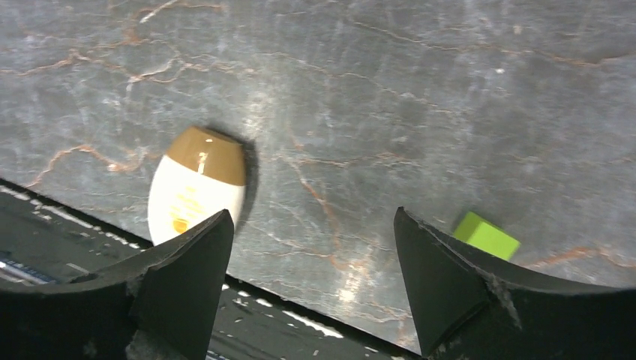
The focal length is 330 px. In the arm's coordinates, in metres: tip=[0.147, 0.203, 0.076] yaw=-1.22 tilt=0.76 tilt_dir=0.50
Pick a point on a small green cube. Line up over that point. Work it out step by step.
Small green cube: at (478, 232)
Where the gripper would land: (328, 191)
Gap right in the image ~ 0.089 m
Gap up in the image ~ -0.018 m
Image right, in the arm's axes = (cos(yaw), sin(yaw)) = (cos(-1.22), sin(-1.22)) = (0.344, -0.939)
Image up, in the arm's axes = (-sin(yaw), cos(yaw)) = (0.939, 0.344)
Move = gap right * image right + gap up * image up = 0.089 * (0.344, -0.939) + (-0.018) * (0.939, 0.344) = (0.014, -0.090) m
Target = tip + move = (0.147, 0.203) + (0.014, -0.090) = (0.161, 0.113) m
Length of the move = sqrt(0.014**2 + (-0.090)**2) = 0.091 m
Lined up before the move (within 0.02 m)? 0.091 >= 0.02, so no
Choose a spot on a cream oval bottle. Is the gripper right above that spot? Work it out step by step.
Cream oval bottle: at (197, 187)
Where the gripper would land: (328, 191)
Gap right in the image ~ -0.079 m
Gap up in the image ~ 0.005 m
Image right, in the arm's axes = (cos(yaw), sin(yaw)) = (cos(-1.22), sin(-1.22)) = (0.344, -0.939)
Image up, in the arm's axes = (-sin(yaw), cos(yaw)) = (0.939, 0.344)
Move = gap right * image right + gap up * image up = -0.079 * (0.344, -0.939) + 0.005 * (0.939, 0.344) = (-0.022, 0.076) m
Target = tip + move = (0.147, 0.203) + (-0.022, 0.076) = (0.125, 0.279) m
Length of the move = sqrt((-0.022)**2 + 0.076**2) = 0.079 m
Lined up (within 0.02 m)? 0.079 >= 0.02, so no
